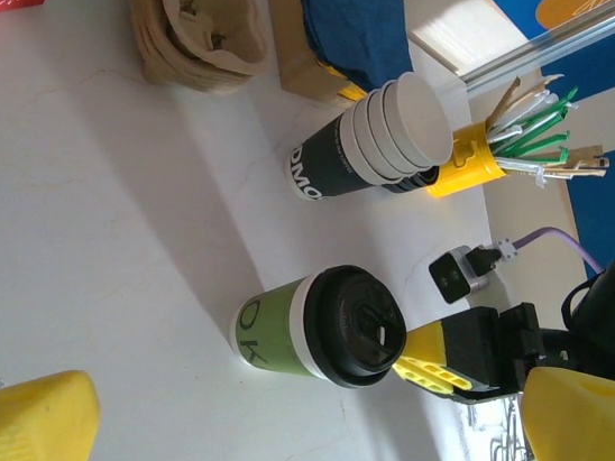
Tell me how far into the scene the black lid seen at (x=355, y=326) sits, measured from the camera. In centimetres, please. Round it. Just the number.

31

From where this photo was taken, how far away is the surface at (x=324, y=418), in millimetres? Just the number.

440

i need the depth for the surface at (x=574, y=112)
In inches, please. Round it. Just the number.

32

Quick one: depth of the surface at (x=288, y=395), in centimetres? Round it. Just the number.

42

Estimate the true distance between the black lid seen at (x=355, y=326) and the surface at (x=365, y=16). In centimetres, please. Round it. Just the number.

42

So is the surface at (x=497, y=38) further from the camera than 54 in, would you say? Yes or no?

no

